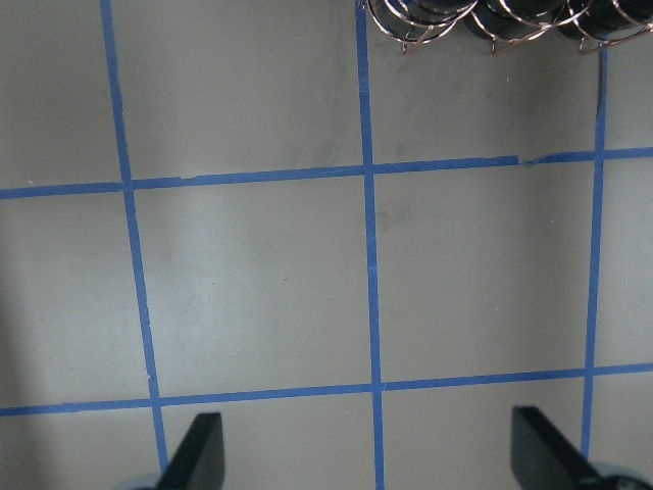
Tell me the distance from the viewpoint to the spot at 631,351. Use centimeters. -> 53.1 centimeters.
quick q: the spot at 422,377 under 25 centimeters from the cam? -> No.
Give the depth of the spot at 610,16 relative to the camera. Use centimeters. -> 37.4 centimeters.
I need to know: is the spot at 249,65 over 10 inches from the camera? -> Yes.
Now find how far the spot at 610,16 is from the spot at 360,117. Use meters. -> 0.224 meters.
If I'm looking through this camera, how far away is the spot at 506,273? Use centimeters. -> 51.0 centimeters.
